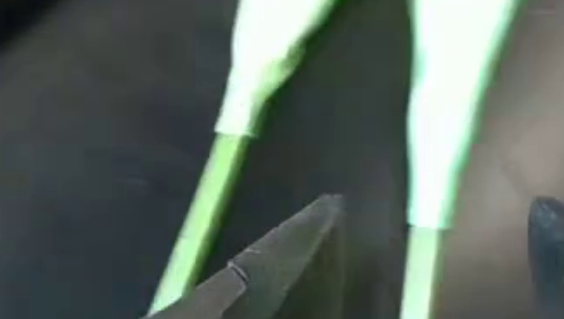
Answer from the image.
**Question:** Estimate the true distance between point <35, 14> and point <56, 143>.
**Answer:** Approximately 4.0 cm.

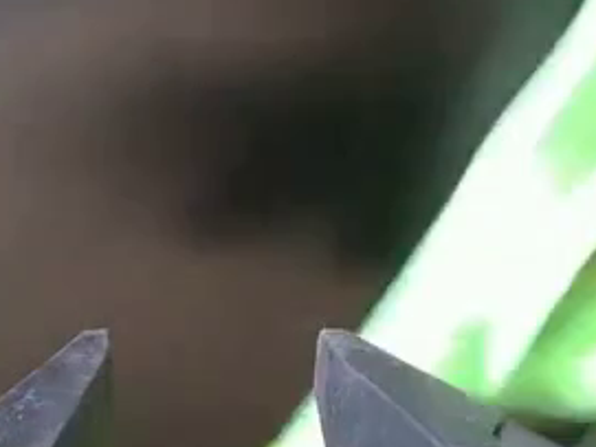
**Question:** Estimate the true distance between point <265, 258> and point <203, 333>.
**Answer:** Approximately 2.0 cm.

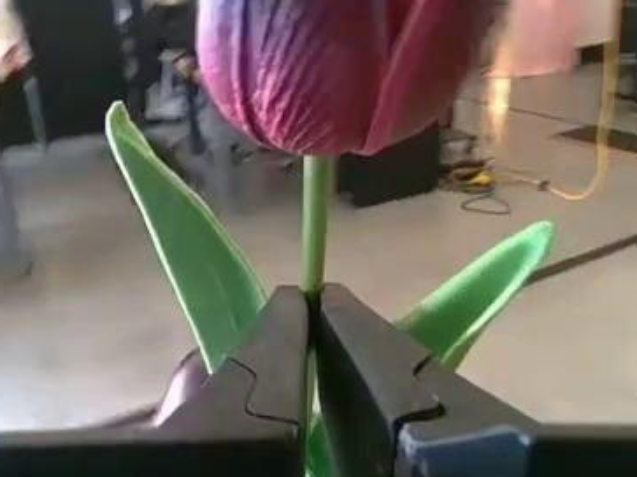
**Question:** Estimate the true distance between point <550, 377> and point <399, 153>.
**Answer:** Approximately 185.4 cm.

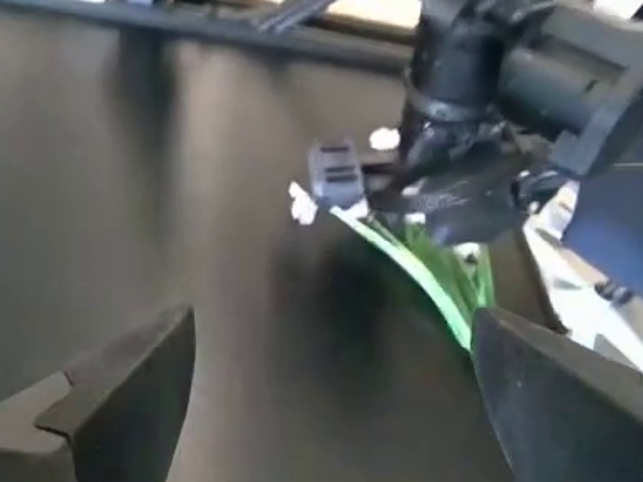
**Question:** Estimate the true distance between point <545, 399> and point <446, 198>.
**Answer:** Approximately 27.1 cm.

